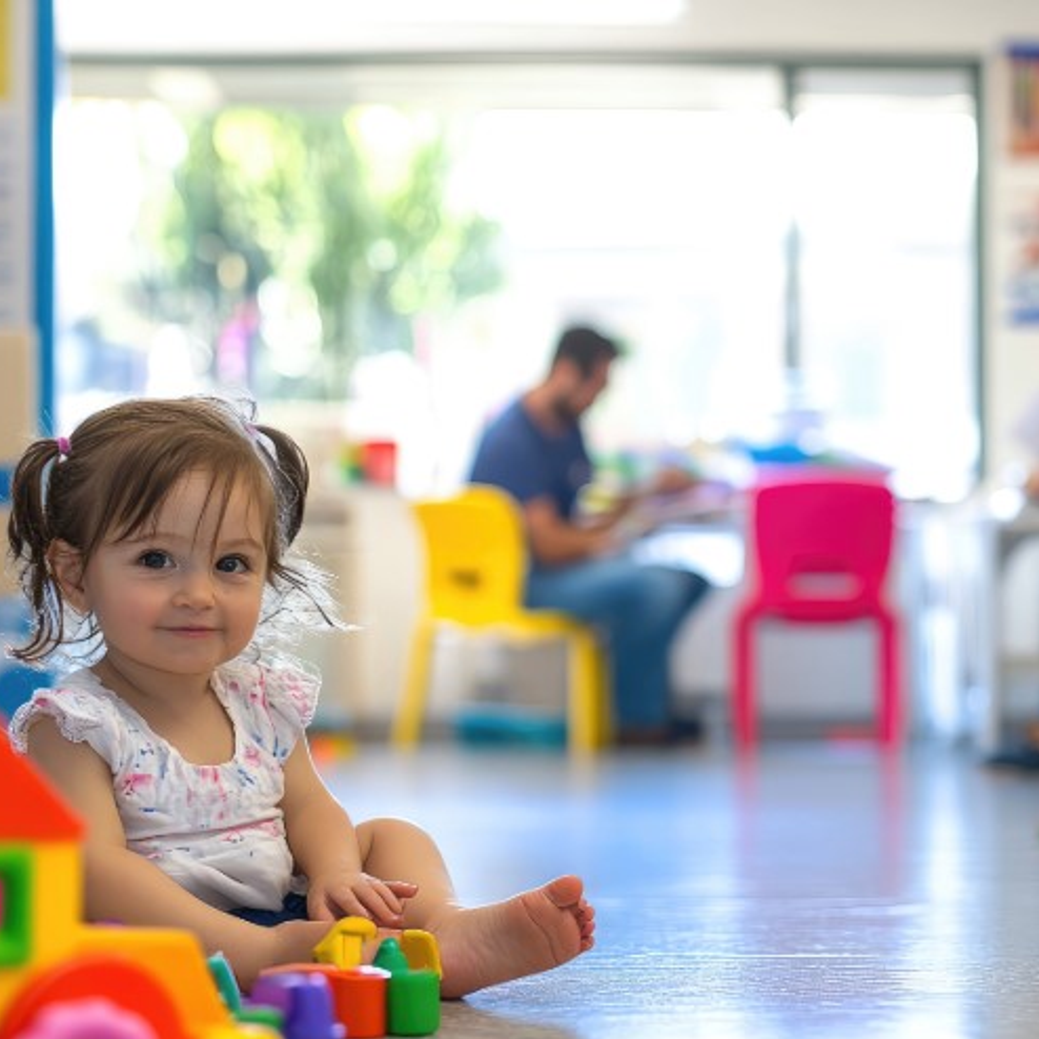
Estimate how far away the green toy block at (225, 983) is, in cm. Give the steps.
Edge pixels: (213, 954), (238, 1012)
True size ≈ 3.8 cm
Size in the image = √((238 - 213)² + (1012 - 954)²) = 63 px
Focal length ≈ 2150 px
Distance = focal length · true size / size in the image = 2150 · 3.8 / 63 = 129.7 cm
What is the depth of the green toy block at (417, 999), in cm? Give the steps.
Edge pixels: (413, 969), (413, 1037)
True size ≈ 4.4 cm
Size in the image = 1037 - 969 = 68 px
Distance = focal length · true size / size in the image = 2150 · 4.4 / 68 = 139.1 cm
